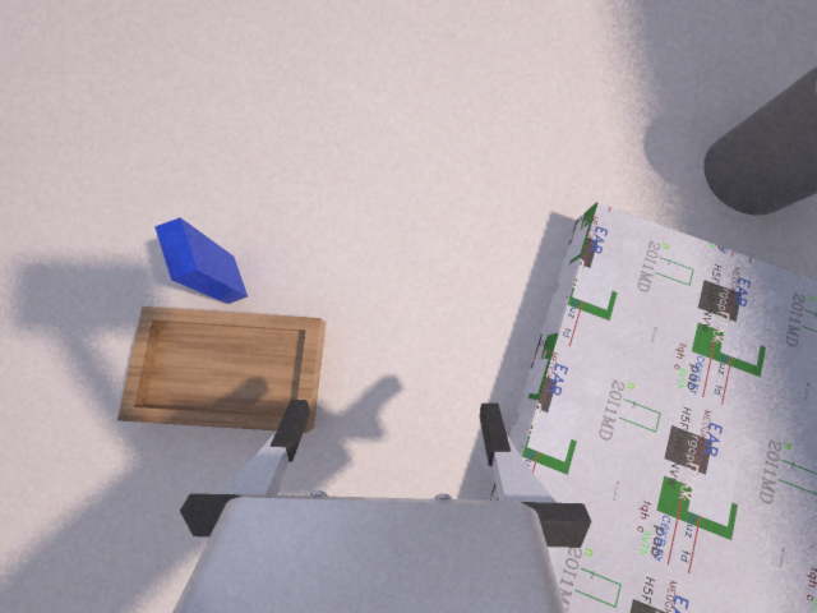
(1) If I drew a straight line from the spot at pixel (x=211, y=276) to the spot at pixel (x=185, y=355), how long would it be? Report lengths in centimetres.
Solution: 5.6
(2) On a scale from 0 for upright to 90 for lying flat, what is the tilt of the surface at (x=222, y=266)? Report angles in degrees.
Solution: 0
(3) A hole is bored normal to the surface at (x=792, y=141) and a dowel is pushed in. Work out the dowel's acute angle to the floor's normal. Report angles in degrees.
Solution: 90
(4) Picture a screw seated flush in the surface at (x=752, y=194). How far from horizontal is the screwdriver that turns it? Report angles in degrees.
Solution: 0
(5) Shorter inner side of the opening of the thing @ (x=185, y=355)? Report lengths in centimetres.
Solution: 4.5
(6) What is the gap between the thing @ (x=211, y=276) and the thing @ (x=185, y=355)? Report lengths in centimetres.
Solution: 0.6
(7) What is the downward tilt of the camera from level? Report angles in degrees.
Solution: 79
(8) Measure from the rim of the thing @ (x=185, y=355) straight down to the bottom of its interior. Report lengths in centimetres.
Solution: 0.8
